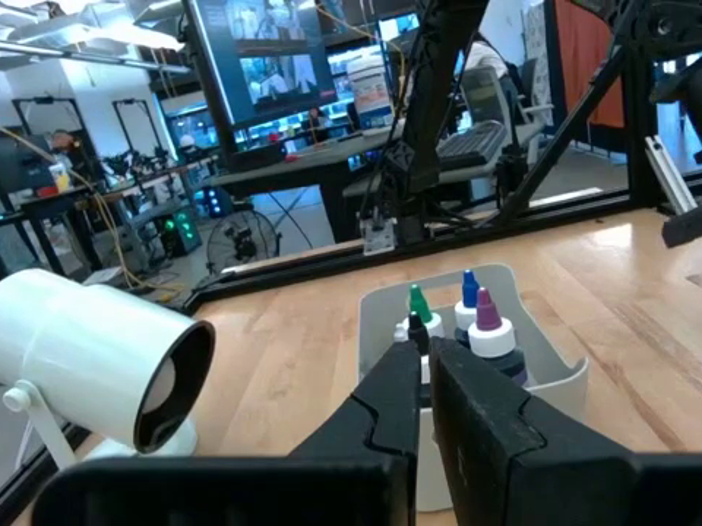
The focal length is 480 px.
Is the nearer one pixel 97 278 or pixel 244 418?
pixel 244 418

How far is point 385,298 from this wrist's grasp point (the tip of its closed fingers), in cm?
33.5

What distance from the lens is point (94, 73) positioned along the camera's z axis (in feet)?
15.555

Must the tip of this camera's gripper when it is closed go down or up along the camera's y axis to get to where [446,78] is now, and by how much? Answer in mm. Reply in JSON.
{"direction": "up", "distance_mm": 254}

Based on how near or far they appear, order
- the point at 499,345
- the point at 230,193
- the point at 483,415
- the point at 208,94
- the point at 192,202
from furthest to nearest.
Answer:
the point at 192,202, the point at 230,193, the point at 208,94, the point at 499,345, the point at 483,415

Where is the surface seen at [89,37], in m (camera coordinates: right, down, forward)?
(-2.418, -2.096, 4.511)

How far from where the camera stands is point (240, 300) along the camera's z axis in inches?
30.83

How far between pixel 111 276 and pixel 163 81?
204.7 cm

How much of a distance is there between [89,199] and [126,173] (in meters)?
0.495

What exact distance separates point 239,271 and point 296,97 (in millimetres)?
877

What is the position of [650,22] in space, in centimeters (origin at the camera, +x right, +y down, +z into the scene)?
(24.0, -19.3, 36.7)

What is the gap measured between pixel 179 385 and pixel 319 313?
0.259 metres

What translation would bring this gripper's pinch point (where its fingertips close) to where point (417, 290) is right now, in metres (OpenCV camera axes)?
(0.029, -0.002, 0.208)

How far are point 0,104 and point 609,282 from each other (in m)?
5.739

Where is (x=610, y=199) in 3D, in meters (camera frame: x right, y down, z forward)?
(0.417, -0.102, 0.739)

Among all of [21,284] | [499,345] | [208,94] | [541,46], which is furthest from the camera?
[541,46]

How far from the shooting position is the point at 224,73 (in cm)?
126.1

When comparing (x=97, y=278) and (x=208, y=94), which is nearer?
(x=208, y=94)

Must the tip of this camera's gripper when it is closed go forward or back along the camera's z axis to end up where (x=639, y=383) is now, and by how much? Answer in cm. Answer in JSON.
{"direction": "forward", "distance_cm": 24.8}

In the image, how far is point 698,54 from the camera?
35.1 centimetres

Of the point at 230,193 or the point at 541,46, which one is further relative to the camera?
the point at 541,46

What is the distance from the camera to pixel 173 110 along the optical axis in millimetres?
4903

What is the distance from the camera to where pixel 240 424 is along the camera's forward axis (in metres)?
0.445

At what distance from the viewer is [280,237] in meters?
3.583

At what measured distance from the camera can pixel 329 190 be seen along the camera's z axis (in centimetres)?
121.7

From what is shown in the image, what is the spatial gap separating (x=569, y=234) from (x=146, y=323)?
587mm

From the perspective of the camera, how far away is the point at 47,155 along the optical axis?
13.118 ft
